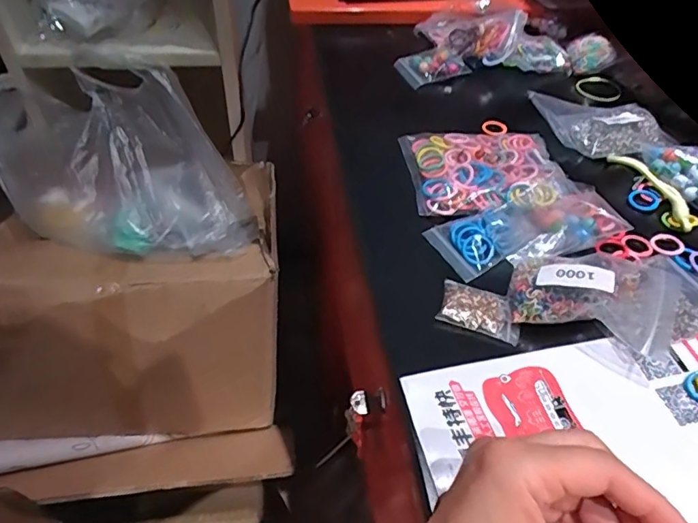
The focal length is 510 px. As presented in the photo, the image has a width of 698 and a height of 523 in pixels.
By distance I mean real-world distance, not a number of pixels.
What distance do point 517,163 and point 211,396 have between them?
545mm

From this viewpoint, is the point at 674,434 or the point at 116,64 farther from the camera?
the point at 116,64

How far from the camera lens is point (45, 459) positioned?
720 mm

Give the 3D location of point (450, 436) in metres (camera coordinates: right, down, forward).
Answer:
(0.062, 0.107, 0.313)

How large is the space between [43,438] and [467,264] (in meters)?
0.679

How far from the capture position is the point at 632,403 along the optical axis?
33.5 centimetres

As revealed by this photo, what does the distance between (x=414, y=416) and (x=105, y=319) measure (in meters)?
0.487

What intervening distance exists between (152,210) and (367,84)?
1.116 ft

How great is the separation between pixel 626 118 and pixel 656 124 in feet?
0.103

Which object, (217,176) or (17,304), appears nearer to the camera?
(17,304)

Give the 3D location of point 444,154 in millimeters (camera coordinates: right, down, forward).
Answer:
(89, -99, 477)

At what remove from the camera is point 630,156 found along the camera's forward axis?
513mm

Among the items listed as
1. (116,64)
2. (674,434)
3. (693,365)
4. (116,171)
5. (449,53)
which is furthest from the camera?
(116,64)

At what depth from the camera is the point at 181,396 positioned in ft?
2.482

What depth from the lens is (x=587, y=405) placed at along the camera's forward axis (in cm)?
33.2

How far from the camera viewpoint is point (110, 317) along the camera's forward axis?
0.656 metres

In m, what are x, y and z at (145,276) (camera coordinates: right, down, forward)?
(-0.273, 0.020, 0.689)

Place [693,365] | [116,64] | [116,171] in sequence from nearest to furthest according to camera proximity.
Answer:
[693,365] → [116,171] → [116,64]

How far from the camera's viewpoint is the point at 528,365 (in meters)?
0.347

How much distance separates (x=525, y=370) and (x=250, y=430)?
56.1 cm

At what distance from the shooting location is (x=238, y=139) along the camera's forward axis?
82.4cm

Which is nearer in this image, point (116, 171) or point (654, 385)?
point (654, 385)

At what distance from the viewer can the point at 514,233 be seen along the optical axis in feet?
1.361
